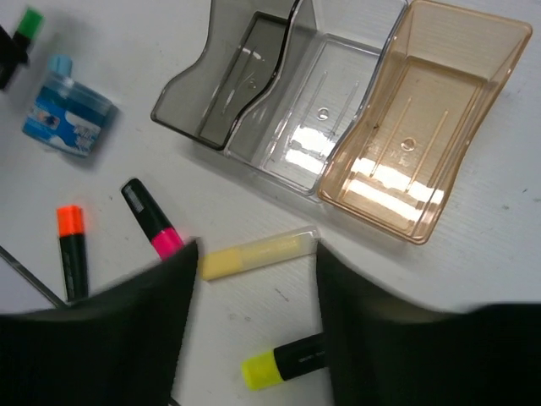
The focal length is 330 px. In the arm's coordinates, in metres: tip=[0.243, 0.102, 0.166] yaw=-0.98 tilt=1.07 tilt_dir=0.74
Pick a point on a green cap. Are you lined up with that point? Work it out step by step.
Green cap: pixel (29, 25)
Going straight down, the gripper lands at: (311, 254)
Gap right in the image ≈ -0.330 m
Gap up in the image ≈ 0.269 m
Image right, in the arm's axes = (cos(yaw), sin(yaw)) = (cos(-0.98), sin(-0.98)) = (0.557, -0.830)
Image up, in the arm's axes = (-sin(yaw), cos(yaw)) = (0.830, 0.557)
Move = gap right * image right + gap up * image up = -0.330 * (0.557, -0.830) + 0.269 * (0.830, 0.557) = (0.039, 0.424) m
Target = tip + move = (0.243, 0.102) + (0.039, 0.424) = (0.282, 0.526) m
Length of the move = sqrt(0.039^2 + 0.424^2) = 0.426 m
Lined up (within 0.02 m)? 0.426 >= 0.02, so no
